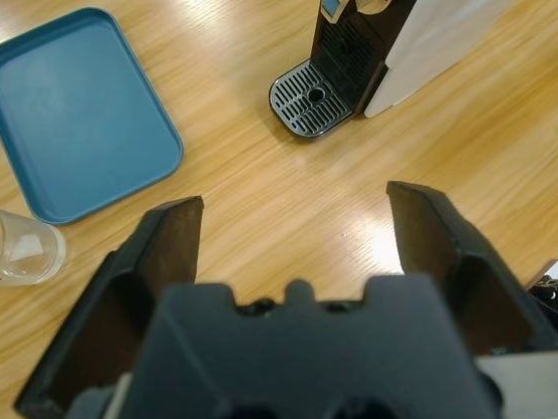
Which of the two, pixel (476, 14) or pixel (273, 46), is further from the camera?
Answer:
pixel (273, 46)
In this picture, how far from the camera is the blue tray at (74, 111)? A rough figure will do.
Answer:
about 353 millimeters
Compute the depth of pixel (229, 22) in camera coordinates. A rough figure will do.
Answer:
about 389 millimeters
